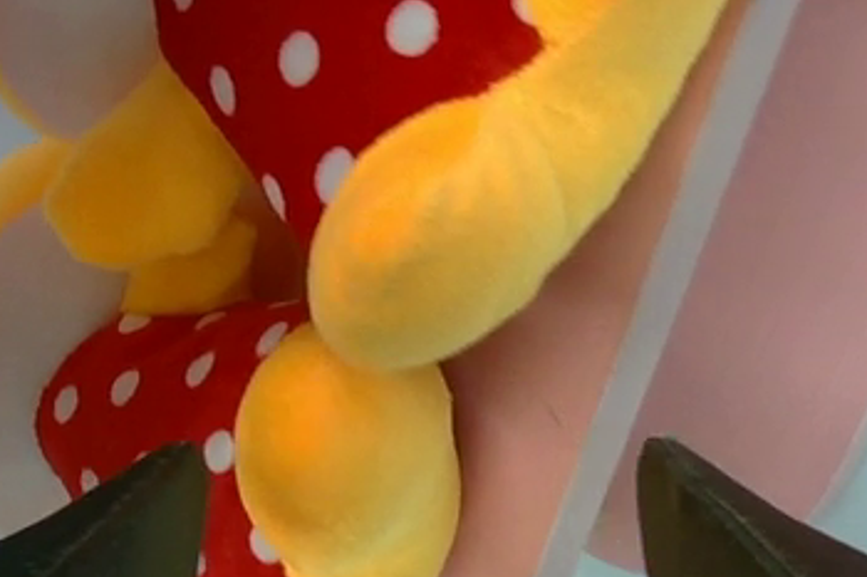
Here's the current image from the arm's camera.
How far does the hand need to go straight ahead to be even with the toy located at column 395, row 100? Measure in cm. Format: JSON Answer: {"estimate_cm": 3.5}
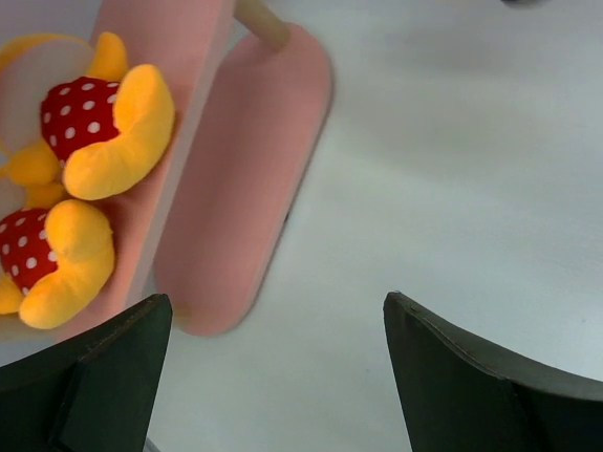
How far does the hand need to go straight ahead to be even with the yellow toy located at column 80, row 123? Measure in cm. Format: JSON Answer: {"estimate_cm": 16.9}
